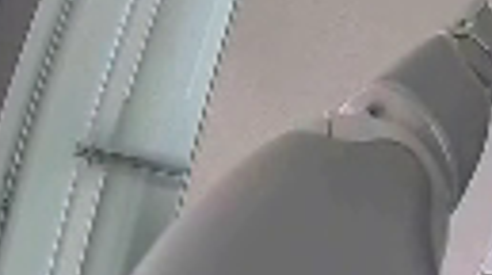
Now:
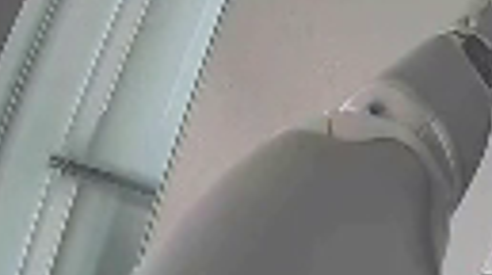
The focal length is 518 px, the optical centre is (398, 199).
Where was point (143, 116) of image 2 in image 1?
[166, 98]
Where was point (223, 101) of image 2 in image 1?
[247, 72]
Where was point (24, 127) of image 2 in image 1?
[50, 118]
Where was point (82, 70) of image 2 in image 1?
[102, 59]
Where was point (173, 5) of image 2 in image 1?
out of view
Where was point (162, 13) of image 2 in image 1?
out of view
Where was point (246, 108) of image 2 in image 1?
[270, 77]
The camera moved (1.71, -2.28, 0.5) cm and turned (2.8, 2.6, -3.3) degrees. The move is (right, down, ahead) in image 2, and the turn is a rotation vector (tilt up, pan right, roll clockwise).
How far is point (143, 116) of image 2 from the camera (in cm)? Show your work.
Match in image 1: (166, 98)
Lens distortion: too large to triangulate
Depth by eye ≈ 188.8 cm
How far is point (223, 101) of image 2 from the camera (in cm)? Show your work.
Match in image 1: (247, 72)
Lens distortion: too large to triangulate
Depth by eye ≈ 129.3 cm
